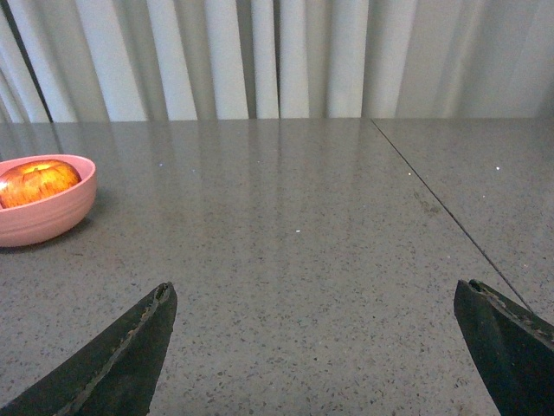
To line up with the apple at pixel (33, 181), the gripper must shift left.
The gripper's remaining advance to be level with the apple at pixel (33, 181) is 224 mm.
Counting only the direction the gripper points, the bowl at pixel (33, 223) is ahead of the jaw tips by 182 mm.
For alignment with the bowl at pixel (33, 223), the direction of travel is left.
